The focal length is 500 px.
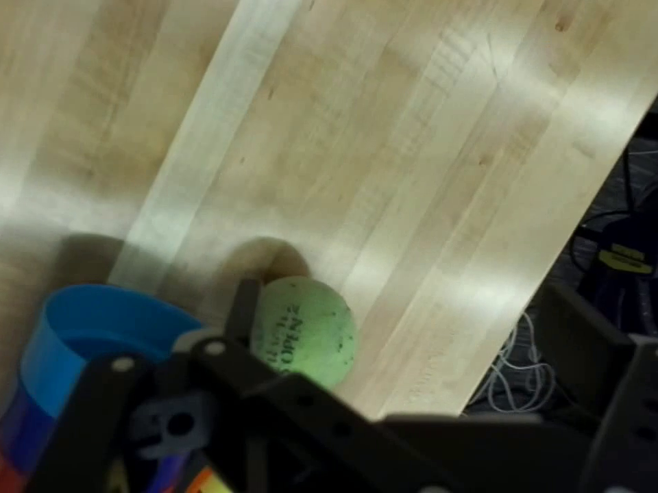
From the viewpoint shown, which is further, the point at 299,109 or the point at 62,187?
the point at 299,109

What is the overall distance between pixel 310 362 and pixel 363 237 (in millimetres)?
92

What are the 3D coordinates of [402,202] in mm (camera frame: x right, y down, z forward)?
(45, -27, 314)

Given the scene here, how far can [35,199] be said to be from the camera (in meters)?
0.230

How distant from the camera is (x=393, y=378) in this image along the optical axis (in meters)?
0.359

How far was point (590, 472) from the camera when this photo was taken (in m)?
0.074

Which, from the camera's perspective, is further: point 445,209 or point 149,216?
point 445,209

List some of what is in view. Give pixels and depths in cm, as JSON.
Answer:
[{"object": "light blue cup", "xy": [112, 322], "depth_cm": 23.1}, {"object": "pale green ball", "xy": [310, 331], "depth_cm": 25.2}]

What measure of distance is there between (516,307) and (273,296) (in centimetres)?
21.1

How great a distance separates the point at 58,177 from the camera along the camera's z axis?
0.231 m

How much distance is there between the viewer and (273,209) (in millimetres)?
280

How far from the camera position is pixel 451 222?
333 mm

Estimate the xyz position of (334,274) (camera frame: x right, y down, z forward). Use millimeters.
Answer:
(3, 18, 311)

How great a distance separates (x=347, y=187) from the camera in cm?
29.6

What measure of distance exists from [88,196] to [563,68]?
0.965 feet

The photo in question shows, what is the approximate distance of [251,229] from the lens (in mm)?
278

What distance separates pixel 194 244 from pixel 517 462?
0.212 metres
